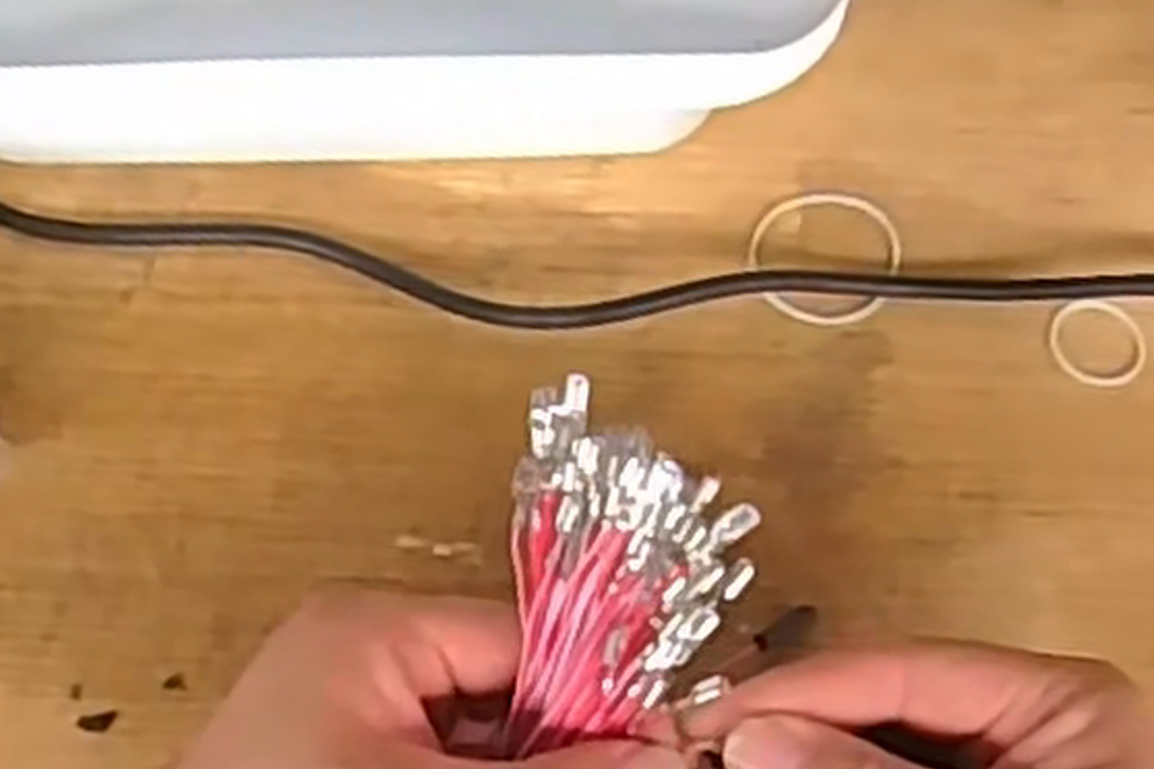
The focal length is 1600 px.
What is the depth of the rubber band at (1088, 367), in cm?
48.4
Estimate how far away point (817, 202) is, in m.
0.489
